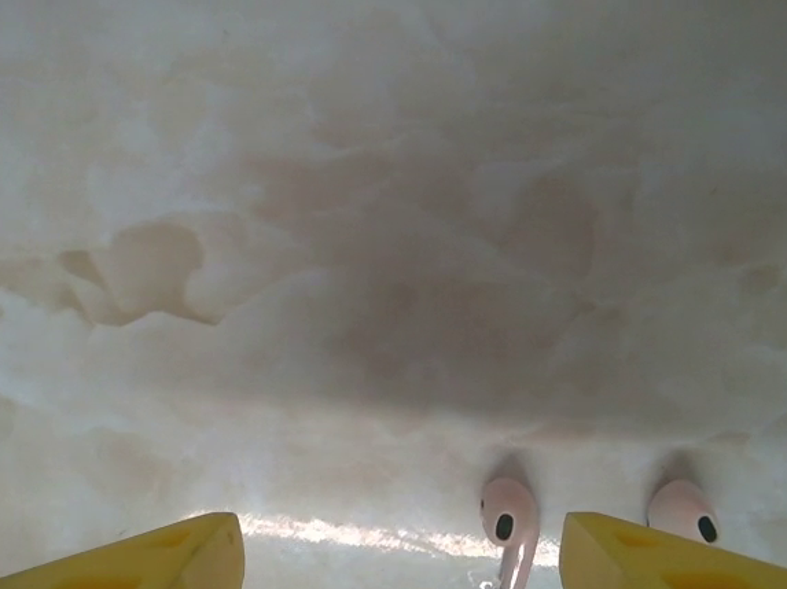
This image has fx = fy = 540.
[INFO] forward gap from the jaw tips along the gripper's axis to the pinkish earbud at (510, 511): 25 millimetres
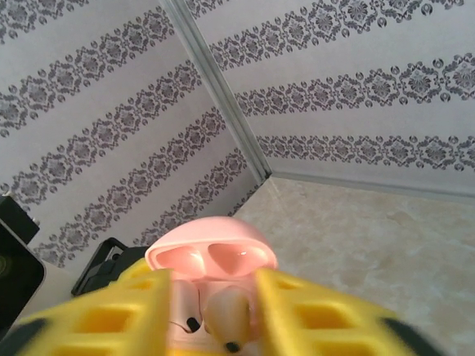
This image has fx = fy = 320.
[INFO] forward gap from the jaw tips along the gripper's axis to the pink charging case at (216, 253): 14 millimetres
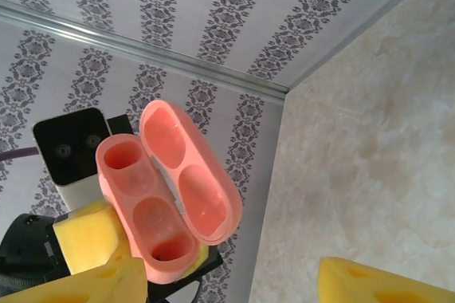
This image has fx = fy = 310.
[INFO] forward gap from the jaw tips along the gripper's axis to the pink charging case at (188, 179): 32 millimetres
